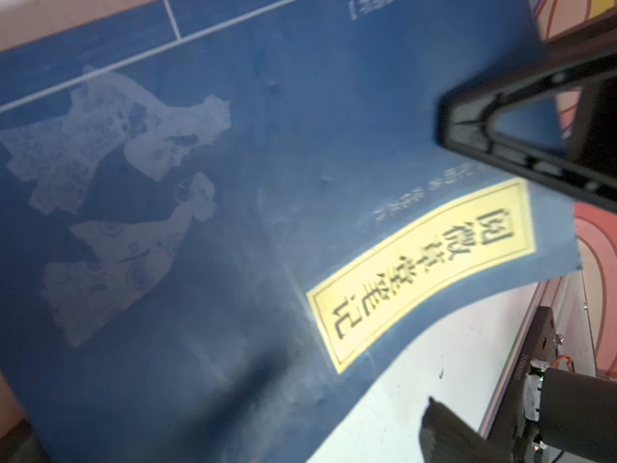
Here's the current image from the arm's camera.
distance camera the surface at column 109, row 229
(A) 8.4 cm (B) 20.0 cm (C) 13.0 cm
(A) 8.4 cm

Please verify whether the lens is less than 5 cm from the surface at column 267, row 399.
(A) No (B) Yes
(A) No

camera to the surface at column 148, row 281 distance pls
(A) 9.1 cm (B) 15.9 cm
(A) 9.1 cm

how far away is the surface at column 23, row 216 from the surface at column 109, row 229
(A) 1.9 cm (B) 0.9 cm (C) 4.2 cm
(A) 1.9 cm

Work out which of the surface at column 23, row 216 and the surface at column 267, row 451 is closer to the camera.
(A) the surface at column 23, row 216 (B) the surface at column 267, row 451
(A) the surface at column 23, row 216

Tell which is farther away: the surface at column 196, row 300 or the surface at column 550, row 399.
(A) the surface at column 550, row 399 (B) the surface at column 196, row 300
(A) the surface at column 550, row 399

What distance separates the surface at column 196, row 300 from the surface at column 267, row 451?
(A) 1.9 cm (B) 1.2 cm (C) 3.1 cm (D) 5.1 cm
(D) 5.1 cm

